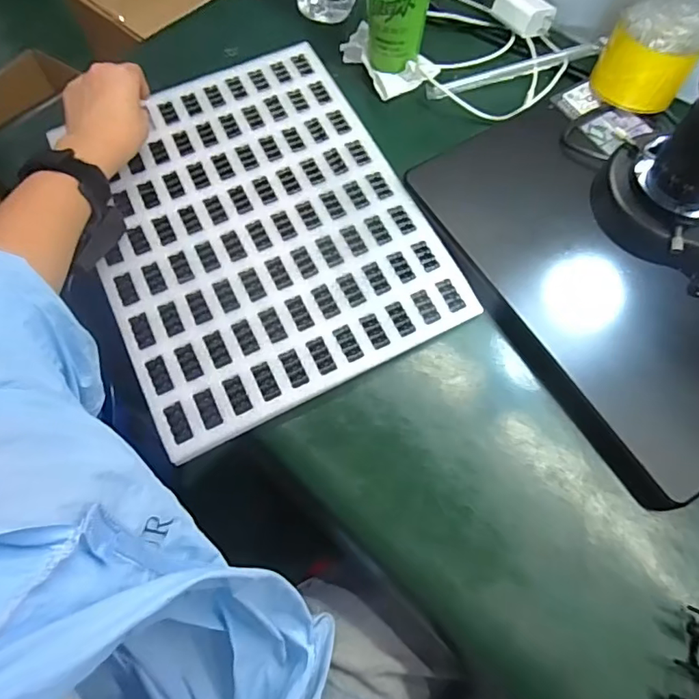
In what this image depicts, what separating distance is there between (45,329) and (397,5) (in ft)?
1.459

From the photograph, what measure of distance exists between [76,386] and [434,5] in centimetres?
58.7

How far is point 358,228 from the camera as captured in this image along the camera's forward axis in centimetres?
48.6

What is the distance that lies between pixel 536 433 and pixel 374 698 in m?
0.270

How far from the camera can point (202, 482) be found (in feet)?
3.404

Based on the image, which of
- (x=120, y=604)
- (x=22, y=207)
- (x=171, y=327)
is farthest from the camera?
(x=171, y=327)

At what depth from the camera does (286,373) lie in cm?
42.9

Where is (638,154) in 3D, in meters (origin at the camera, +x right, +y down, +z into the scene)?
(0.192, -0.129, 0.336)

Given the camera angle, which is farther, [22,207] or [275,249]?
[275,249]

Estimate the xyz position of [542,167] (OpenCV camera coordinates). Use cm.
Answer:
(18.8, -17.8, 49.6)

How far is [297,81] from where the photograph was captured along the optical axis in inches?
22.04

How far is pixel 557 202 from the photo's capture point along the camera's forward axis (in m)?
0.480

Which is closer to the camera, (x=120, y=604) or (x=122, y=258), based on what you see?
(x=120, y=604)

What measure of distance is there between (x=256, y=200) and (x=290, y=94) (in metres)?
0.143

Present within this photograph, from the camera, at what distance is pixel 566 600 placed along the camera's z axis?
37.2 cm

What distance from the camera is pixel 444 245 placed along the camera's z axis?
0.478m

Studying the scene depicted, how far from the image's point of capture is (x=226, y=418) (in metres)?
0.415

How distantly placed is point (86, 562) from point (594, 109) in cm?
58.6

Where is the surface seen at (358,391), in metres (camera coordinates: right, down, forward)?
(0.007, 0.037, 0.436)

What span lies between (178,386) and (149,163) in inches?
9.63

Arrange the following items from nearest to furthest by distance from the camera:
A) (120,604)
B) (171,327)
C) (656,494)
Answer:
(120,604) < (656,494) < (171,327)

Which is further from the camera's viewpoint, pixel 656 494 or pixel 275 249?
pixel 275 249

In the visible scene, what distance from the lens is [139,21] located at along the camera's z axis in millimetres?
852
